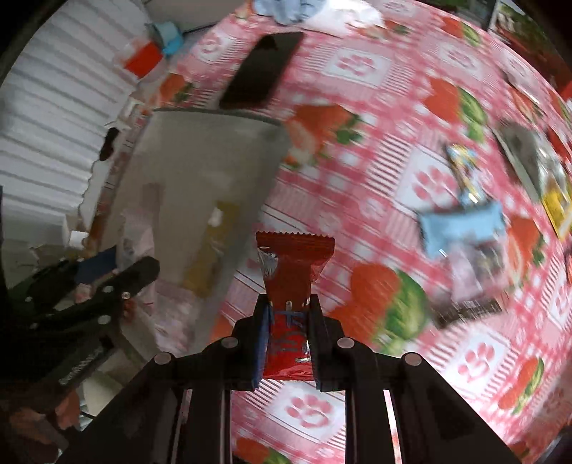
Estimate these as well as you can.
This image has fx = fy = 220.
Input: distance from camera to pixel (231, 120), in mm? Roughly is fine.
Output: 195 mm
Input: Which of the red snack packet seen at (291, 271) and the light blue packet seen at (461, 224) is the camera farther from?
Output: The light blue packet
Input: How far from the red snack packet seen at (291, 271) is the light blue packet seen at (461, 224), in mm? Roughly is fine.
Output: 169 mm
Input: Does the dark bar seen at (468, 314) or the tray seen at (200, 167) sit farther from the camera?
Output: The tray
Input: is pixel (279, 348) further away than 50 mm from cam
Reply YES or NO.
Output: YES
Input: Give the depth of pixel (190, 233) relative to the camera. (Unit: mm) Roughly is fine.
Output: 224 mm
Input: the depth at pixel (252, 138), in mm? Roughly is fine.
Output: 214 mm
